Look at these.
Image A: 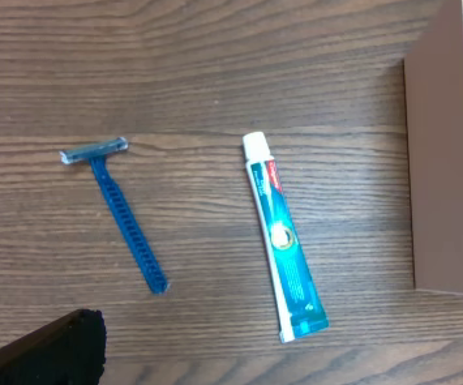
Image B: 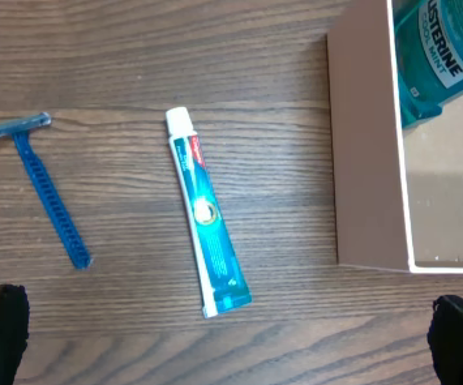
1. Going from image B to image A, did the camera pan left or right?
Left
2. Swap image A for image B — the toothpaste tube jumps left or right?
Left
